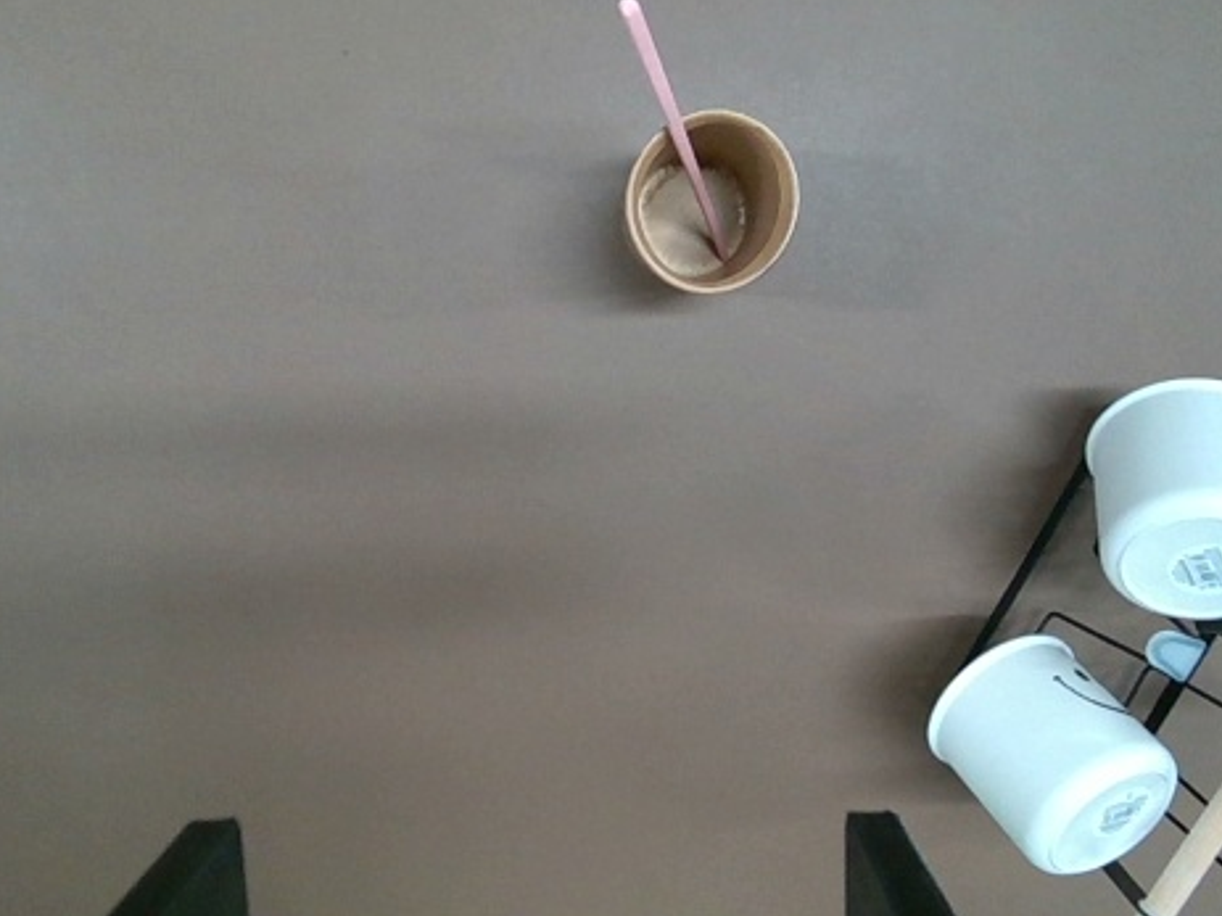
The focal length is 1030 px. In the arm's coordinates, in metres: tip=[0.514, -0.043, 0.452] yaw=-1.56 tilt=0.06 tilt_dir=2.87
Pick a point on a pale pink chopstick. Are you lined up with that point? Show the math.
Pale pink chopstick: at (669, 109)
Where the gripper would land: (602, 428)
Offset right in the picture ~ 0.034 m
Offset up in the picture ~ 0.159 m
Picture right, in the arm's axes = (cos(yaw), sin(yaw)) = (cos(-1.56), sin(-1.56)) = (0.011, -1.000)
Picture up, in the arm's axes = (-sin(yaw), cos(yaw)) = (1.000, 0.011)
Move = offset right * picture right + offset up * picture up = 0.034 * (0.011, -1.000) + 0.159 * (1.000, 0.011) = (0.159, -0.032) m
New position = tip + move = (0.514, -0.043) + (0.159, -0.032) = (0.673, -0.075) m
Distance to move = sqrt(0.159**2 + (-0.032)**2) = 0.162 m
Lined up (within 0.02 m)? 0.162 >= 0.02, so no
